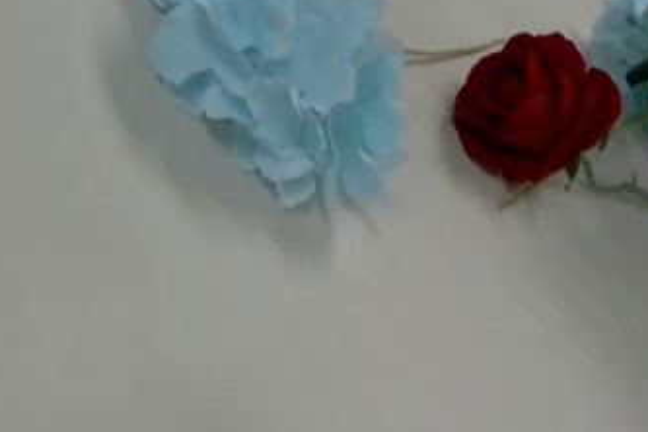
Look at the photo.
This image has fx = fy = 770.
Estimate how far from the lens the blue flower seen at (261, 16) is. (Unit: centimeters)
31.7
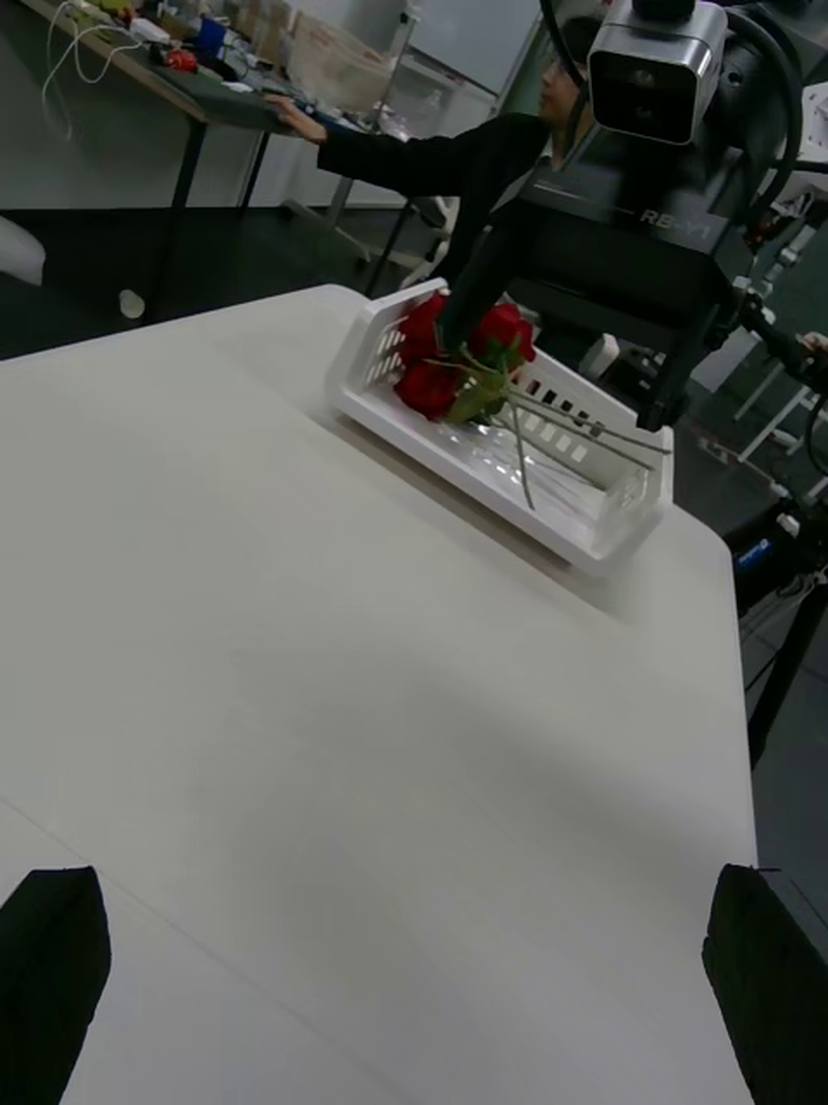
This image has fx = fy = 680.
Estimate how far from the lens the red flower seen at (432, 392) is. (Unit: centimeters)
77.7
